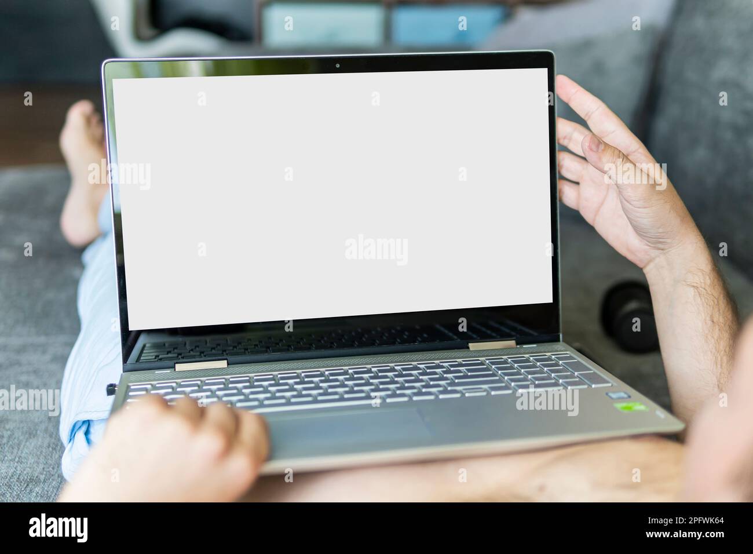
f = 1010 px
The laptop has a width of 327mm.
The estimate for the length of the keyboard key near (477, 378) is 32mm.
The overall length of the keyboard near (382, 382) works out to 325mm.
